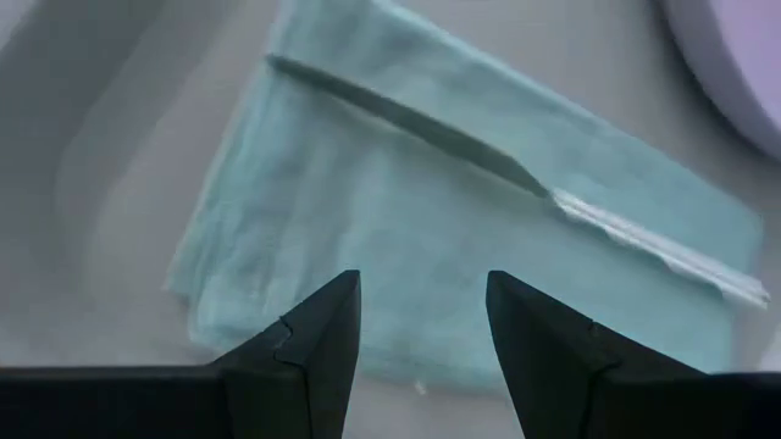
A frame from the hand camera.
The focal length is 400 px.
(1) From the camera's view, is the knife at (488, 151) to the left of my hand? (Y/N)
Solution: N
(2) To move the knife at (488, 151) onto the spot where the folded teal cloth at (403, 220) is, which way and how far in camera left/right, up/down and forward/back? Answer in millimetres. Use signs: + is right and up and forward.
Solution: [-32, -26, -10]
